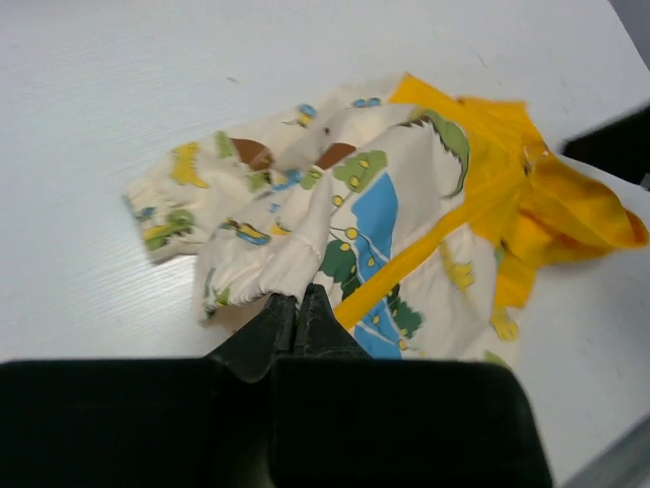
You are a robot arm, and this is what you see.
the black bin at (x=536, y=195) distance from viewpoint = Not in this picture.
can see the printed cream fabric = Yes.
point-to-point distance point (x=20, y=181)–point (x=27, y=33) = 144 mm.
